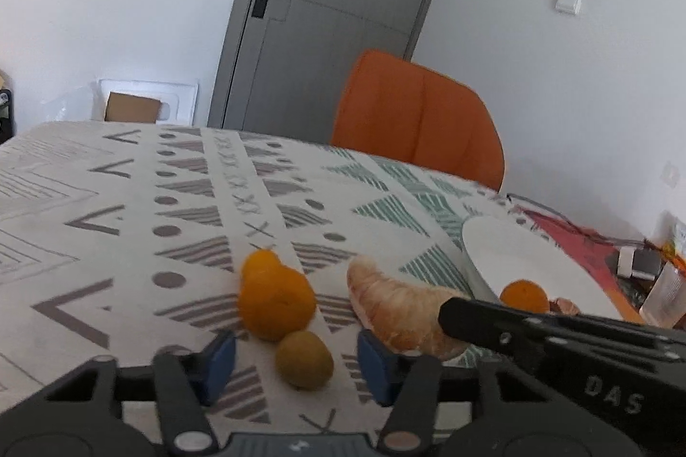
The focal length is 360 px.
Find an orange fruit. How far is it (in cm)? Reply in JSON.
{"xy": [524, 295], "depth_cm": 21.6}
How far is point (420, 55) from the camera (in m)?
1.45
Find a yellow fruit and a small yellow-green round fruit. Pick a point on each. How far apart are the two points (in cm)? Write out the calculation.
Yellow fruit: at (260, 260), depth ≈ 19.6 cm
Small yellow-green round fruit: at (303, 357), depth ≈ 15.3 cm
Offset in the image plane ≈ 4.8 cm
Depth offset = 19.6 - 15.3 = 4.3 cm
Distance = √(offset in the image plane² + depth offset²) = √(4.8² + 4.3²) = 6.4 cm
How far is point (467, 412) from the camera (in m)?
0.17
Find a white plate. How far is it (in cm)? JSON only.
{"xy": [503, 251], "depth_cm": 30.4}
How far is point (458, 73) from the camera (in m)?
1.22
